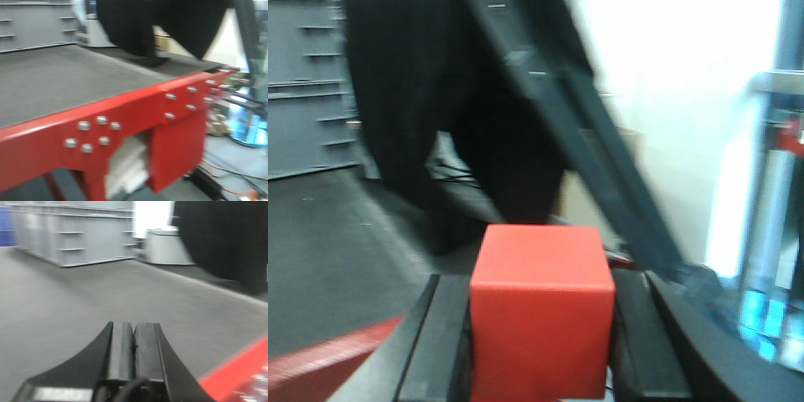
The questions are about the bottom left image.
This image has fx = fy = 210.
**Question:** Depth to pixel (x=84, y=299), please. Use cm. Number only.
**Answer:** 54.4

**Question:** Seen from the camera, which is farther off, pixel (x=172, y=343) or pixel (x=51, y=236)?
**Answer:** pixel (x=51, y=236)

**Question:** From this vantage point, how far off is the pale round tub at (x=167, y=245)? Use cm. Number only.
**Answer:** 91.2

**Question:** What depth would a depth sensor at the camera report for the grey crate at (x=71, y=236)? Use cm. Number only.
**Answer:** 80.0

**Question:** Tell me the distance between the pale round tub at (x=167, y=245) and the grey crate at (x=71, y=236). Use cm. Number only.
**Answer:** 40.6

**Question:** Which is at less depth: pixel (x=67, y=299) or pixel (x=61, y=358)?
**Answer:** pixel (x=61, y=358)

